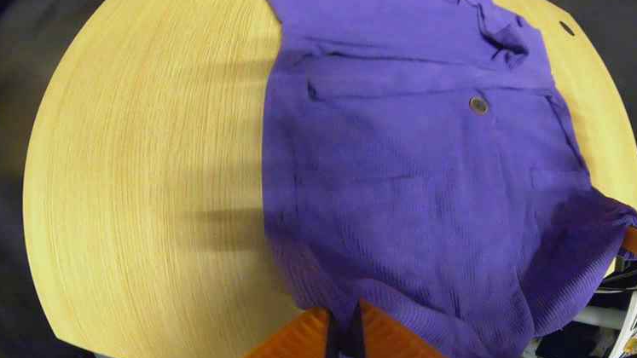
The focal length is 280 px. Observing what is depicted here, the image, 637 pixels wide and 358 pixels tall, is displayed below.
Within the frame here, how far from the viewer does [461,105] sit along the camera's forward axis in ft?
0.740

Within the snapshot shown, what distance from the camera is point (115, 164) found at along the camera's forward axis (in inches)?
7.98

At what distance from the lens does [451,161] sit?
21.1 cm

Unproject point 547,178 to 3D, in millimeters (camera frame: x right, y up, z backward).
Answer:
(251, 6, -223)

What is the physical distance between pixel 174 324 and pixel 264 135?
0.661 ft

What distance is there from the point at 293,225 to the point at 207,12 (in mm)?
280

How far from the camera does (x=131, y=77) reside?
0.218m

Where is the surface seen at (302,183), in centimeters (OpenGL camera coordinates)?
(-1.2, -0.4, -20.3)

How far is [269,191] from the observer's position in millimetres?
198

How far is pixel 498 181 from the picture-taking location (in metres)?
0.213

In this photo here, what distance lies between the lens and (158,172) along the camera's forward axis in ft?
0.669

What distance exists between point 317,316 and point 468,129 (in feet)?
0.710

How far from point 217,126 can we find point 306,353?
195 millimetres

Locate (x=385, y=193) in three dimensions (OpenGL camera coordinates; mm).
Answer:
(50, -12, -202)

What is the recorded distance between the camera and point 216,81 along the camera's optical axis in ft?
0.724

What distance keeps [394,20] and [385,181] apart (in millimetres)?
203

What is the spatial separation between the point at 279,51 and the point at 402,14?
0.151 m

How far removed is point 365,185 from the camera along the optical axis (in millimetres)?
203
